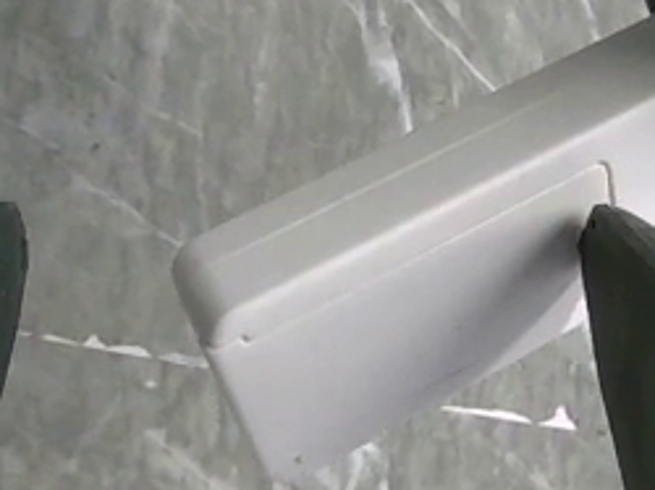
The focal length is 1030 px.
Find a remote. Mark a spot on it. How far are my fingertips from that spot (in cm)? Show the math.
Where the fingertips would meet: at (297, 235), depth ≈ 14.9 cm
Remote: at (496, 205), depth ≈ 14.1 cm
Ahead = object depth - fingertip depth = 14.1 - 14.9 = -0.8 cm
Right of the fingertips ≈ 2.7 cm
Down from the fingertips ≈ -0.5 cm
Distance = sqrt(ahead^2 + right^2 + down^2) = sqrt((-0.8)^2 + 2.7^2 + (-0.5)^2) = 2.9 cm
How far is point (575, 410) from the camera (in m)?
0.460
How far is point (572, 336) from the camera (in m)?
0.458
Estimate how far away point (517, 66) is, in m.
0.427
